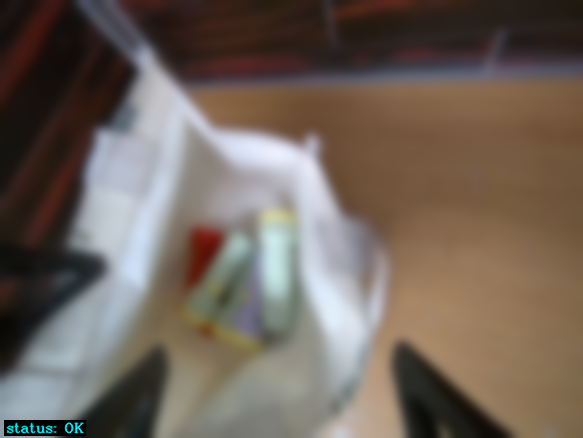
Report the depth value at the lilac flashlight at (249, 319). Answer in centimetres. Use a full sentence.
The distance between the lens and the lilac flashlight at (249, 319) is 28.2 centimetres.

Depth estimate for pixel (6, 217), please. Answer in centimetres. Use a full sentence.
The distance between the lens and pixel (6, 217) is 38.9 centimetres.

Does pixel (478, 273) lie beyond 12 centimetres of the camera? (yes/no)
Yes.

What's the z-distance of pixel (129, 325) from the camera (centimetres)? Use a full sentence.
From the viewpoint of this photo, pixel (129, 325) is 18.4 centimetres away.

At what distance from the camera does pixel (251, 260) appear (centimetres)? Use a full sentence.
Pixel (251, 260) has a depth from the camera of 32.0 centimetres.

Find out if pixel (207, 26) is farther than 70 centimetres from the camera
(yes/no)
No.

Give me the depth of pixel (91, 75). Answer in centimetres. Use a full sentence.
Pixel (91, 75) appears at a camera distance of 46.4 centimetres.

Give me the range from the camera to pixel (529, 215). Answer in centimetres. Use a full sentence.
From the lens, pixel (529, 215) is about 30.5 centimetres away.

